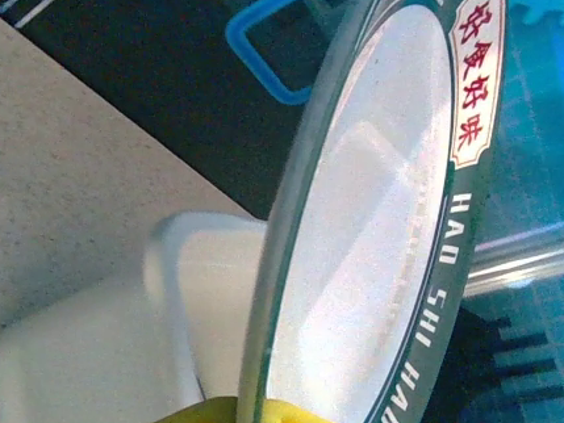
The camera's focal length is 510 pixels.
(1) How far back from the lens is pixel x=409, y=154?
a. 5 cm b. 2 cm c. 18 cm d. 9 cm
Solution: c
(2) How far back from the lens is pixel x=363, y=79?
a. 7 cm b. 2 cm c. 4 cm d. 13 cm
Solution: d
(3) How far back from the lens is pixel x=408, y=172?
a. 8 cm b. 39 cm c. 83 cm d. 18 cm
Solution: d
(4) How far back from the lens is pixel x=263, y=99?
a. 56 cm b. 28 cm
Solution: a
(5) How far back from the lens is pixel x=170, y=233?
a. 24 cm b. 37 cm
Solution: a
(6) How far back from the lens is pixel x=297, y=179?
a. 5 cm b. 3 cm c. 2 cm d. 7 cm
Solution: d
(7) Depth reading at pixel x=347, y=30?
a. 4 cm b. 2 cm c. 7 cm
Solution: c
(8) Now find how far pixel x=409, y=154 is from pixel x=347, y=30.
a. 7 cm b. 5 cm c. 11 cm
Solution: c
